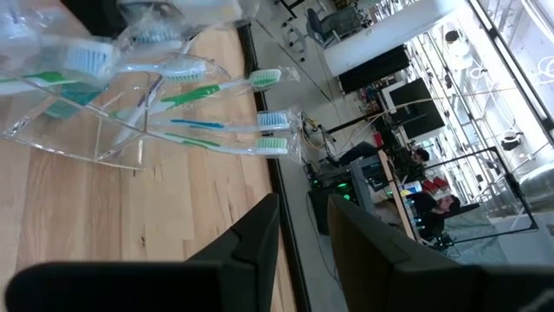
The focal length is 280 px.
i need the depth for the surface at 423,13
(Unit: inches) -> 158.2 inches.
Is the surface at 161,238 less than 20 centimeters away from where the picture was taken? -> No.
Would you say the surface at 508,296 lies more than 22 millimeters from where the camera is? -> Yes.
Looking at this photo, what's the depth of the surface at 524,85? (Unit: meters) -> 3.317 meters.
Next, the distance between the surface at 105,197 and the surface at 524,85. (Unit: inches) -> 174.7 inches.
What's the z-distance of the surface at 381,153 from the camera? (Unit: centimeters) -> 261.5 centimeters.
